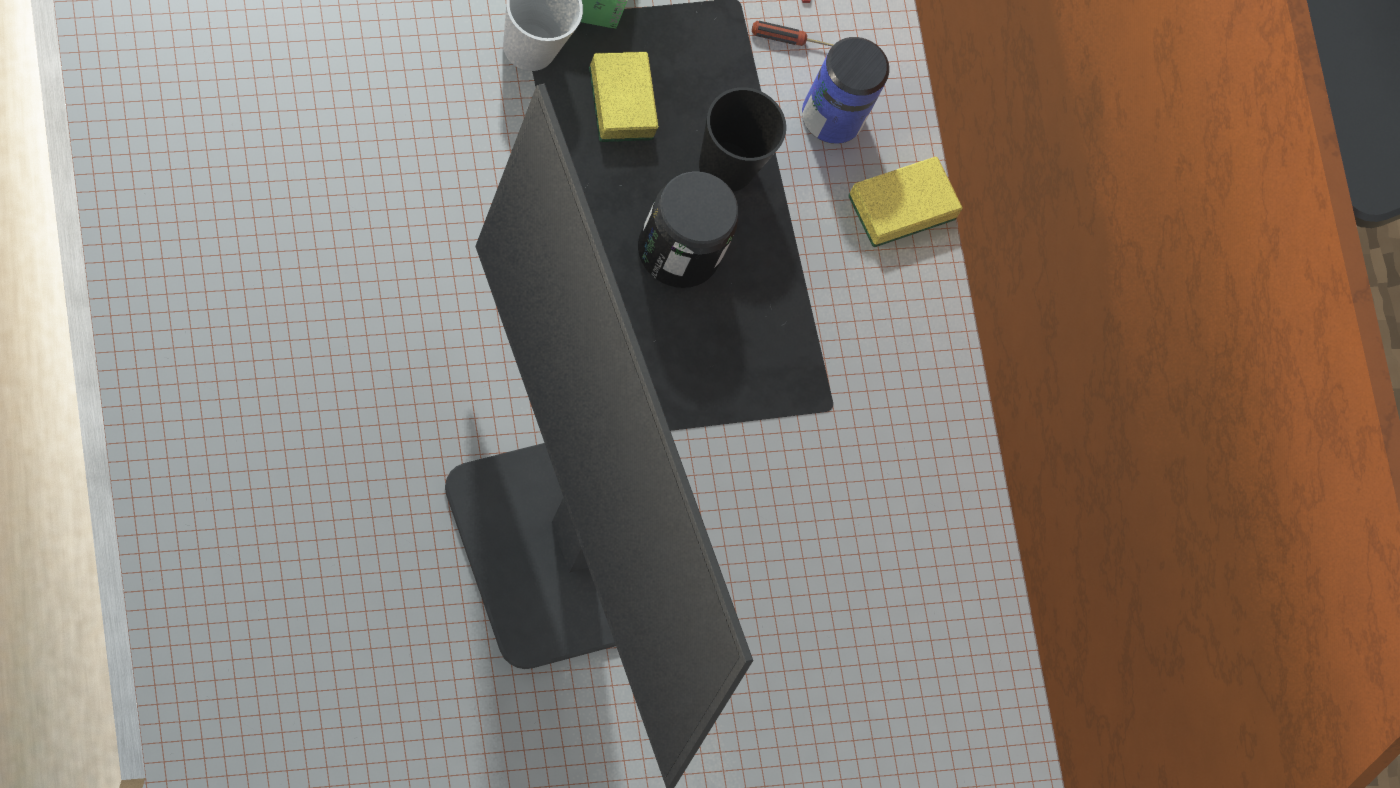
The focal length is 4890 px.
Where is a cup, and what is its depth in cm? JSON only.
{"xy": [538, 30], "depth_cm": 502.5}
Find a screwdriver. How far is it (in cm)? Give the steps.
Position in the image: (782, 34)
Edge pixels: (752, 27), (832, 45)
Size in pixels = sqrt((832 - 752)**2 + (45 - 27)**2) = 82 px
Actual size ~ 8.7 cm
Depth = focal length * actual size / size in pixels = 4890 * 8.7 / 82 = 518.8 cm
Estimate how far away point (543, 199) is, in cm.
454.0
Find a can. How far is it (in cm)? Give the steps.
Position in the image: (845, 90)
Edge pixels: (817, 76), (874, 104)
Size in pixels = sqrt((874 - 817)**2 + (104 - 76)**2) = 64 px
Actual size ~ 6.5 cm
Depth = focal length * actual size / size in pixels = 4890 * 6.5 / 64 = 496.6 cm
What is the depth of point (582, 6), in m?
4.945
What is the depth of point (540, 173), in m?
4.529
